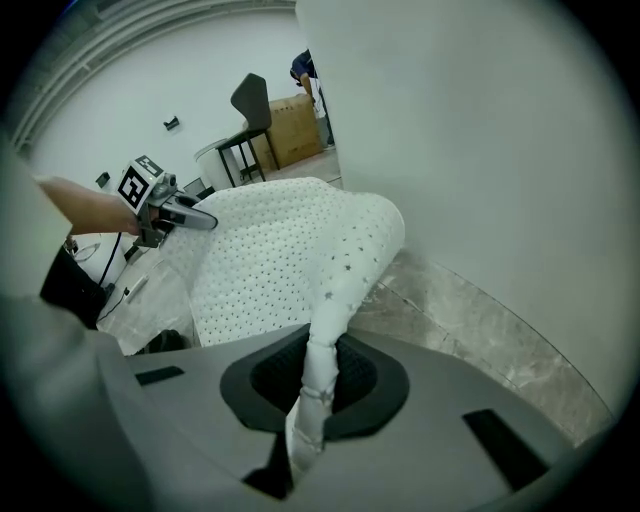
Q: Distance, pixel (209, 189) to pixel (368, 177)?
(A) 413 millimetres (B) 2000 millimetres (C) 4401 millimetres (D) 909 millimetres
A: (B)
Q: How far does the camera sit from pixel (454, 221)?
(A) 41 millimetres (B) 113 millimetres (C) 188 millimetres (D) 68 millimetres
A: (C)
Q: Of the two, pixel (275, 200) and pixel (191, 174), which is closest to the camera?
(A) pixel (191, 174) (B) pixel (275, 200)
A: (B)
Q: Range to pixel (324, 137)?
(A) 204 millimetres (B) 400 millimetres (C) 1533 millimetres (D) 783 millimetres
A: (C)
